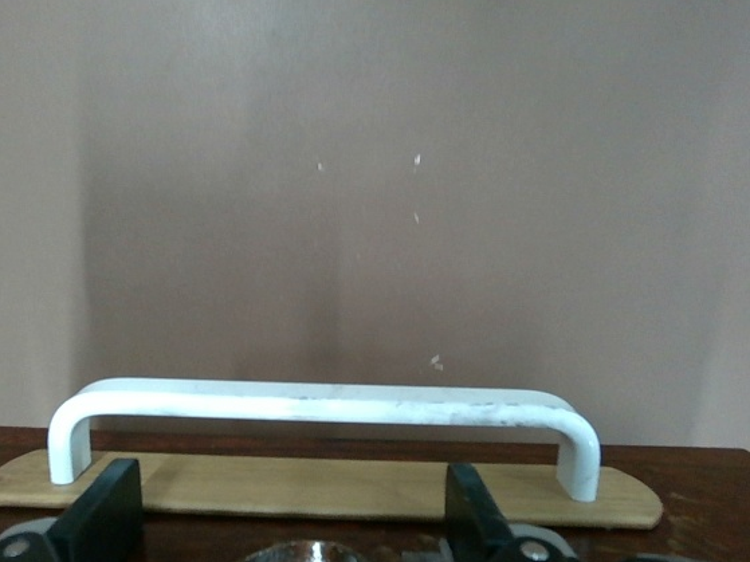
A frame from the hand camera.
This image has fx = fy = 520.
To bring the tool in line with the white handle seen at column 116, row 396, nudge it left.
